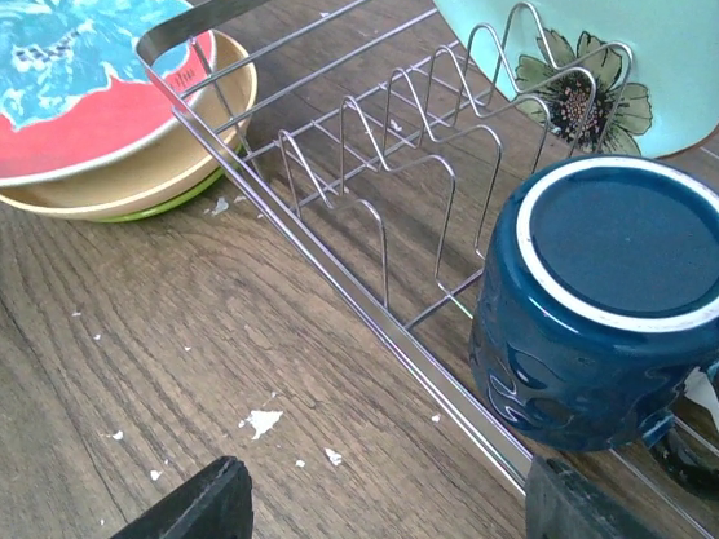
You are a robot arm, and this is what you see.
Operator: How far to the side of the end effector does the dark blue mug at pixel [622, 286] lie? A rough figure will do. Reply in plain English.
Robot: The horizontal offset in the image from the tool tip to the dark blue mug at pixel [622, 286] is 70 millimeters to the right.
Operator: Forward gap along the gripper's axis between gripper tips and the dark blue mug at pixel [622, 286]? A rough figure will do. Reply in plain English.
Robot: The gripper's remaining advance to be level with the dark blue mug at pixel [622, 286] is 68 millimeters.
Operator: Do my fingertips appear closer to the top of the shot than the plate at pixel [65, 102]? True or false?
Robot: False.
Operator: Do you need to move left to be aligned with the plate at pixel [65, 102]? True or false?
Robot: True.
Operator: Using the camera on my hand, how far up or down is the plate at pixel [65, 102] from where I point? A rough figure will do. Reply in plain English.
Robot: Seen from the wrist camera, the plate at pixel [65, 102] sits off the gripper axis vertically, at 53 millimeters up.
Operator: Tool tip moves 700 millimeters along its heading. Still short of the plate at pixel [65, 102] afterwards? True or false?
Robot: False.
